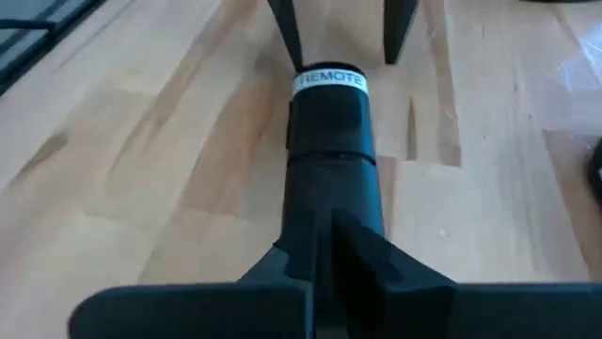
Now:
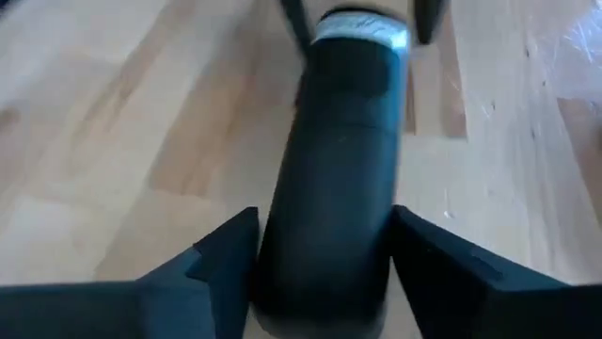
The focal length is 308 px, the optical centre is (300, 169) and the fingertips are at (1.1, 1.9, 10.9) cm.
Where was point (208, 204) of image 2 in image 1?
[234, 222]
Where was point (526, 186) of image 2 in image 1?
[513, 208]
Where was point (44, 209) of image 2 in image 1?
[93, 223]
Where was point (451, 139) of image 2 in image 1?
[447, 167]
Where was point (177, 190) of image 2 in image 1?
[206, 209]
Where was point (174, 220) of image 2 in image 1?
[204, 236]
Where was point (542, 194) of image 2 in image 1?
[527, 214]
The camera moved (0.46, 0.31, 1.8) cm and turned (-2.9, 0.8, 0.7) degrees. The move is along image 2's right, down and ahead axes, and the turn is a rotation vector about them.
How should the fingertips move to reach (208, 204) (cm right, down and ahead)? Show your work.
In image 1: (234, 222)
Lens distortion: small
Corrected for the turn = (234, 222) rotated by (2.9, -0.8, -0.7) degrees = (231, 207)
Shift in x = 231 − 208 = 23 px
Pixels from centre = 231 − 300 = -69 px
Depth = (focal length × move right − pixels from centre × move ahead) / shift = (308 × 0.46 − (-69) × 1.8) / 23 = (141.68 − (-124.2)) / 23 = 265.88 / 23 = 11.6 cm
Right of the camera = (x − centre x) × depth / focal length = (208 − 300) × 11.6 / 308 = -3.5 cm
Down from the camera = (y − centre y) × depth / focal length = (204 − 169) × 11.6 / 308 = 1.3 cm
Offset = (right, down, depth) − fingertips = (-3.5, 1.3, 11.6) − (1.1, 1.9, 10.9) = (-4.6, -0.6, 0.7) cm
Would closing now pinch that exact spot? maybe
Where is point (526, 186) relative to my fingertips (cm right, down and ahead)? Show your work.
In image 1: (513, 208)
Lens distortion: small
Corrected for the turn = (513, 208) rotated by (2.9, -0.8, -0.7) degrees = (506, 189)
Shift in x = 506 − 526 = -20 px
Pixels from centre = 506 − 300 = 206 px
Depth = (focal length × move right − pixels from centre × move ahead) / shift = (308 × 0.46 − 206 × 1.8) / (-20) = (141.68 − 370.8) / (-20) = -229.12 / (-20) = 11.5 cm
Right of the camera ≈ 8.6 cm
Down from the camera ≈ 0.7 cm
Offset = (right, down, depth) − fingertips = (8.6, 0.7, 11.5) − (1.1, 1.9, 10.9) = (7.5, -1.2, 0.6) cm
Would closing now pinch that exact spot? no
